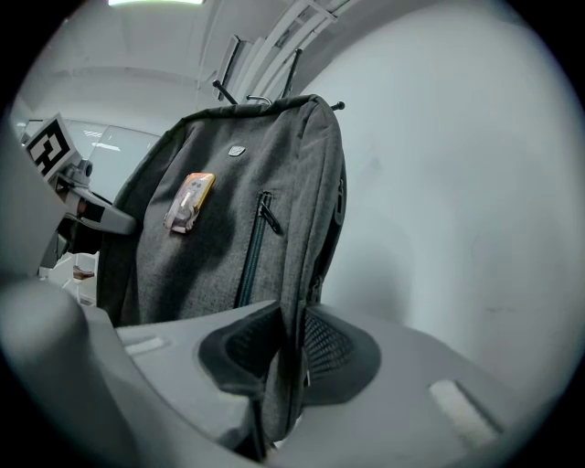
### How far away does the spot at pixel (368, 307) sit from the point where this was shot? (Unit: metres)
0.252 metres

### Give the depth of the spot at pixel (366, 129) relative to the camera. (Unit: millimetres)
355 millimetres

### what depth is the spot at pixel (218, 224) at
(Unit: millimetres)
132 millimetres

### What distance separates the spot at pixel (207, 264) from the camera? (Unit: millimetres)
121 millimetres

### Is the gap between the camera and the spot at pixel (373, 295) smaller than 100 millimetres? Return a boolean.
false

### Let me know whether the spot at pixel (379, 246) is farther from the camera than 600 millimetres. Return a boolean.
false

